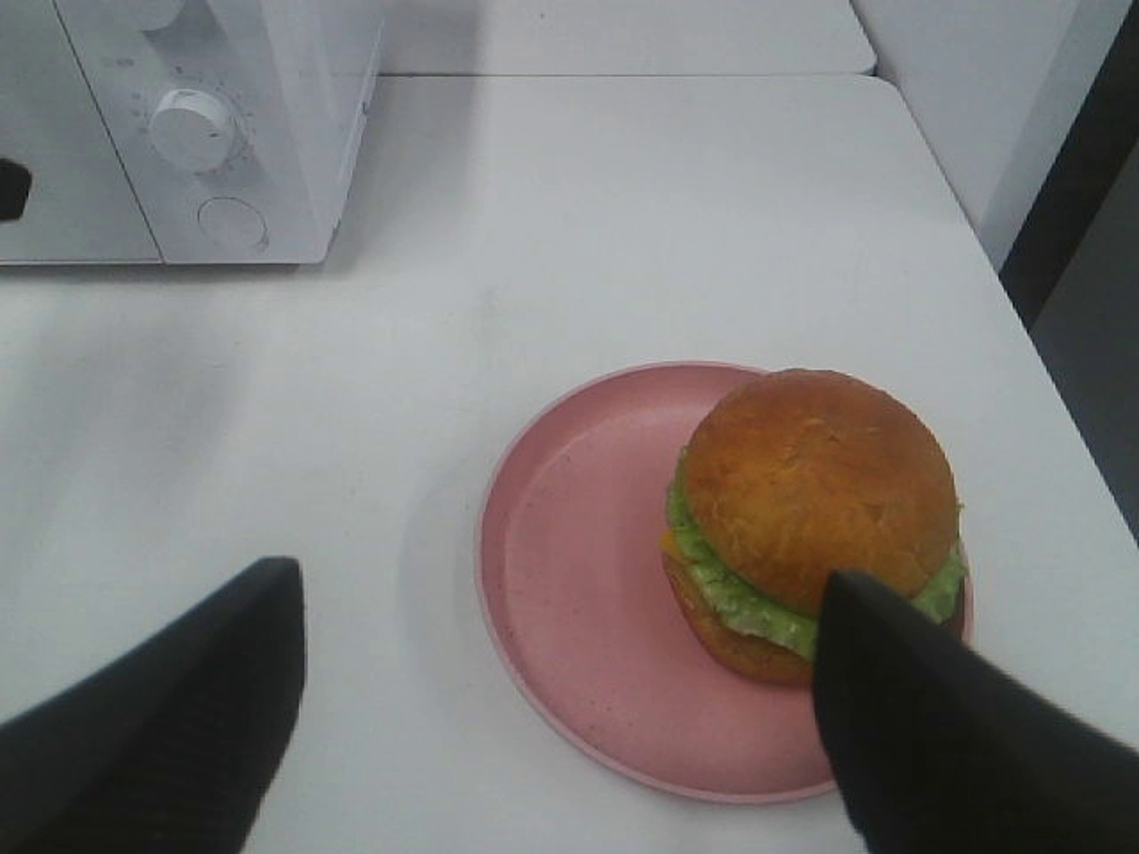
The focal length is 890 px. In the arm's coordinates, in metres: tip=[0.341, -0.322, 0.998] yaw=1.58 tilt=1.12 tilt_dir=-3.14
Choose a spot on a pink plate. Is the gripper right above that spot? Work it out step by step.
Pink plate: at (570, 536)
Spot straight below the gripper: below the picture
Offset right in the picture ~ 0.009 m
Offset up in the picture ~ 0.172 m
Picture right, in the arm's axes = (cos(yaw), sin(yaw)) = (cos(1.58), sin(1.58)) = (-0.009, 1.000)
Picture up, in the arm's axes = (-sin(yaw), cos(yaw)) = (-1.000, -0.009)
Move = offset right * picture right + offset up * picture up = 0.009 * (-0.009, 1.000) + 0.172 * (-1.000, -0.009) = (-0.172, 0.007) m
Goal = tip + move = (0.341, -0.322) + (-0.172, 0.007) = (0.169, -0.315) m
Length of the move = sqrt((-0.172)**2 + 0.007**2) = 0.172 m
Lined up (within 0.02 m)? 0.172 >= 0.02, so no
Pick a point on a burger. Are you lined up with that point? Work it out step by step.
Burger: at (819, 490)
Spot straight below the gripper: below the picture
Offset right in the picture ~ 0.093 m
Offset up in the picture ~ 0.130 m
Picture right, in the arm's axes = (cos(yaw), sin(yaw)) = (cos(1.58), sin(1.58)) = (-0.009, 1.000)
Picture up, in the arm's axes = (-sin(yaw), cos(yaw)) = (-1.000, -0.009)
Move = offset right * picture right + offset up * picture up = 0.093 * (-0.009, 1.000) + 0.130 * (-1.000, -0.009) = (-0.131, 0.092) m
Goal = tip + move = (0.341, -0.322) + (-0.131, 0.092) = (0.210, -0.230) m
Length of the move = sqrt((-0.131)**2 + 0.092**2) = 0.160 m
Lined up (within 0.02 m)? 0.160 >= 0.02, so no
